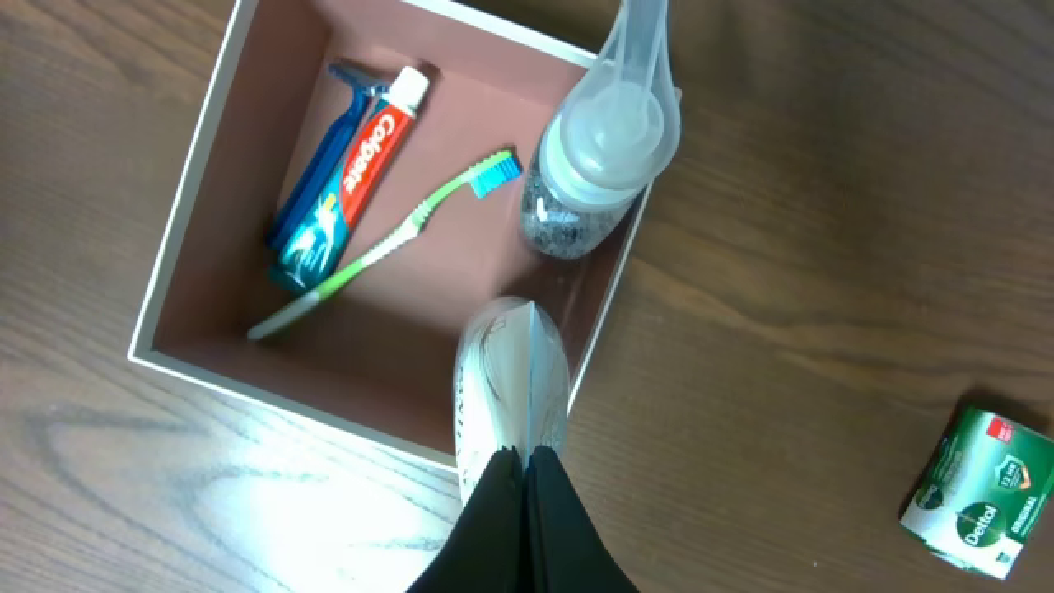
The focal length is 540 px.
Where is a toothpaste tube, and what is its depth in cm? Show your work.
Pixel: (313, 252)
Edges: (289, 288), (425, 77)
Size in the image = √((425 - 289)² + (288 - 77)²) = 251 px
Physical size ≈ 14.3 cm
Distance = focal length × physical size / size in the image = 540 × 14.3 / 251 = 30.8 cm
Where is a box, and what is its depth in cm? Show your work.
Pixel: (979, 501)
Edges: (946, 561), (1019, 426)
Size in the image = √((1019 - 946)² + (561 - 426)²) = 153 px
Physical size ≈ 9.0 cm
Distance = focal length × physical size / size in the image = 540 × 9.0 / 153 = 31.8 cm
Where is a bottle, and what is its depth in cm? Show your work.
Pixel: (605, 150)
Edges: (564, 102), (667, 164)
Size in the image = √((667 - 564)² + (164 - 102)²) = 120 px
Physical size ≈ 3.5 cm
Distance = focal length × physical size / size in the image = 540 × 3.5 / 120 = 15.8 cm
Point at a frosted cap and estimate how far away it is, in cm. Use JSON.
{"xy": [412, 83], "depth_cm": 29.5}
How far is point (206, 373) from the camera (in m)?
0.237
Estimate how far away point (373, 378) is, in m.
0.321
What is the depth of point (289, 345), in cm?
31.5
